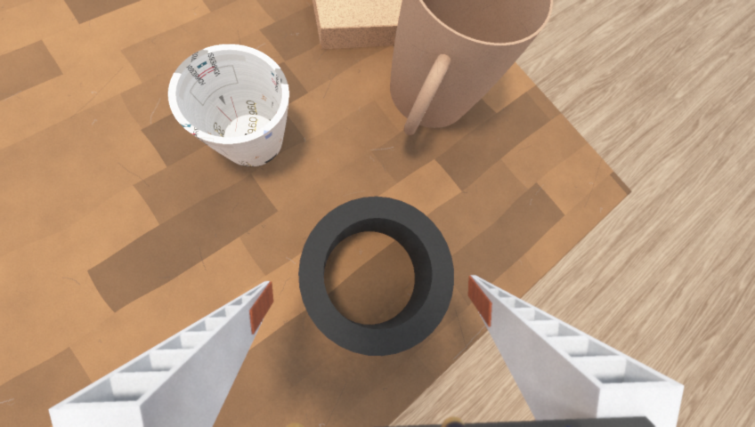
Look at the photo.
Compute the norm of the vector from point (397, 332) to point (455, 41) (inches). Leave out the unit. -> 7.5
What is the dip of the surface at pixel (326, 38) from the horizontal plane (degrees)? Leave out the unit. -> 89
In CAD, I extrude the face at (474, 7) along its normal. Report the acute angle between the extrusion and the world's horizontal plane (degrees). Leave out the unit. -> 4
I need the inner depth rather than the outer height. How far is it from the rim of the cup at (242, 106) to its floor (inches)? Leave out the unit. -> 2.5
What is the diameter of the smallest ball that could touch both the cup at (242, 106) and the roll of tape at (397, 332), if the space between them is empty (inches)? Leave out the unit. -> 2.6
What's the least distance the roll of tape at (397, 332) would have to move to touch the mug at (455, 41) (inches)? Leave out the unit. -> 2.2
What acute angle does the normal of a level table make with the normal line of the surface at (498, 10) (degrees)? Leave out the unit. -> 87
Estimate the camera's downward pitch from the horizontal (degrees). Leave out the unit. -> 73
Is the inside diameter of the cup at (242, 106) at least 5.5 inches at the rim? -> no
